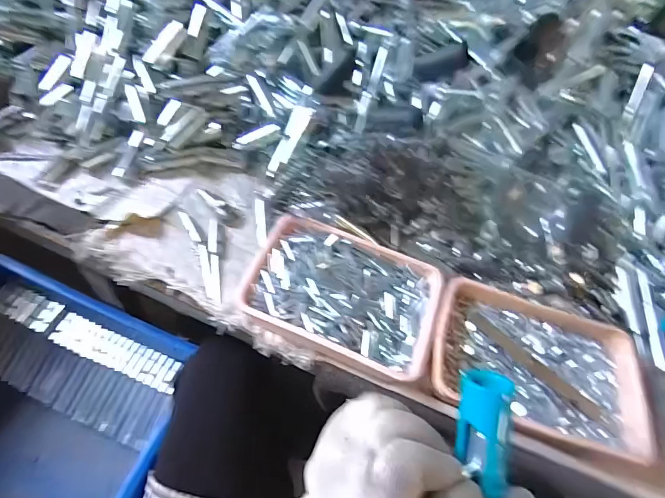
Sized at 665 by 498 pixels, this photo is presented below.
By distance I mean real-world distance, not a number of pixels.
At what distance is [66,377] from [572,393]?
2.250 ft

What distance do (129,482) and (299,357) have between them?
0.894ft

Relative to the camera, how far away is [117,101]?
529 mm

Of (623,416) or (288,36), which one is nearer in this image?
(623,416)

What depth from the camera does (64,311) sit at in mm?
623

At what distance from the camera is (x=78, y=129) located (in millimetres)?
518

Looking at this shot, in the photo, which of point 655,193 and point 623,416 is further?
point 655,193

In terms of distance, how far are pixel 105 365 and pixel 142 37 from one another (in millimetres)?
497

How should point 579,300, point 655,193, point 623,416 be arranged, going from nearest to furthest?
point 623,416, point 579,300, point 655,193

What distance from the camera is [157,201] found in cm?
49.7

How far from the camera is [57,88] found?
0.534m

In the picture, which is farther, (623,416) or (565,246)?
(565,246)

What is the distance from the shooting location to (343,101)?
0.543 m

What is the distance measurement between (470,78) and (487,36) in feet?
0.221

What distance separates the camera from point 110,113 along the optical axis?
0.524m

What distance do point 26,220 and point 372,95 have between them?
1.517 feet

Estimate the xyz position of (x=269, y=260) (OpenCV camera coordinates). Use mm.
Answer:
(-71, 13, 437)

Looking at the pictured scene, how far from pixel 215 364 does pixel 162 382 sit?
0.422 ft

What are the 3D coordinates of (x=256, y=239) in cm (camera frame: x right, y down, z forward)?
(-9.4, -1.2, 48.0)

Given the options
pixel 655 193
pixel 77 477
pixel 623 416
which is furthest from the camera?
pixel 77 477

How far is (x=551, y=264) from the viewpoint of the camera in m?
0.494

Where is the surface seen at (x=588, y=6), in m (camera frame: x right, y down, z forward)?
(0.350, -0.334, 0.568)

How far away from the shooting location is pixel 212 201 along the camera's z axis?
50.7cm
